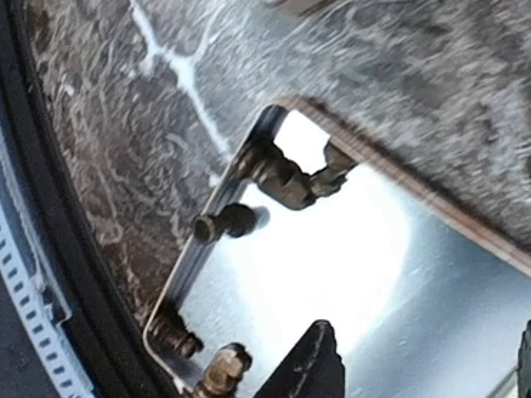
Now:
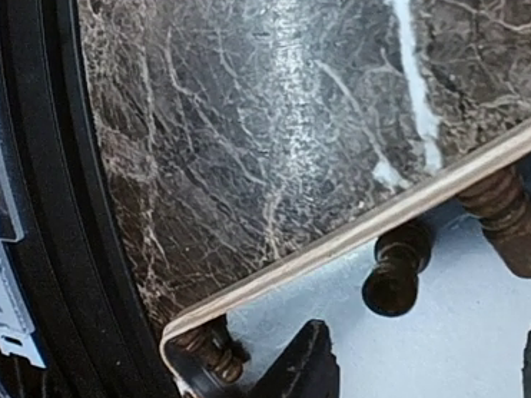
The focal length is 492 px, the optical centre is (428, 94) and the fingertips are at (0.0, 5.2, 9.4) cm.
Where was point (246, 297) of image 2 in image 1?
[173, 280]
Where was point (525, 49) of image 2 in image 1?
[250, 83]
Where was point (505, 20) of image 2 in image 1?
[235, 73]
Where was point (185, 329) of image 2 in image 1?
[151, 319]
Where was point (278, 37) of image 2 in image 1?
[149, 132]
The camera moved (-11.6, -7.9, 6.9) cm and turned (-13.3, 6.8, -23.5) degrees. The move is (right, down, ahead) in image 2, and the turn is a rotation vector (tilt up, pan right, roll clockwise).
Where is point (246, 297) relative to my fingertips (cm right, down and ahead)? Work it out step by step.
In image 1: (173, 280)
Lens distortion: noticeable, but triangulation still works here
Corrected for the turn = (173, 280) rotated by (13.3, -6.8, 23.5) degrees = (72, 39)
Shift in y = 39 - 297 = -258 px
Pixels from centre = 39 - 94 = -55 px
Depth = (focal length * move down - pixels from centre * move ahead) / shift = (492 * (-7.9) - (-55) * 6.9) / (-258) = (-3886.8 - (-379.5)) / (-258) = -3507.3 / (-258) = 13.6 cm
Right of the camera ≈ -5.6 cm
Down from the camera ≈ 6.3 cm
Offset = (right, down, depth) - fingertips = (-5.6, 6.3, 13.6) - (0.0, 5.2, 9.4) = (-5.6, 1.1, 4.2) cm
Would closing now pinch that exact spot? no
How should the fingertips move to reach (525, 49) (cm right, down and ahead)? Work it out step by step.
In image 1: (250, 83)
Lens distortion: small
Corrected for the turn = (250, 83) rotated by (13.3, -6.8, 23.5) degrees = (217, -126)
Shift in x = 217 - 525 = -308 px
Pixels from centre = 217 - 428 = -211 px
Depth = (focal length * move right - pixels from centre * move ahead) / shift = (492 * (-11.6) - (-211) * 6.9) / (-308) = (-5707.2 - (-1455.9)) / (-308) = -4251.3 / (-308) = 13.8 cm
Right of the camera = (x - centre x) * depth / focal length = (525 - 428) * 13.8 / 492 = 2.7 cm
Down from the camera = (y - centre y) * depth / focal length = (49 - 94) * 13.8 / 492 = -1.3 cm
Offset = (right, down, depth) - fingertips = (2.7, -1.3, 13.8) - (0.0, 5.2, 9.4) = (2.7, -6.5, 4.4) cm
Would closing now pinch that exact spot? no
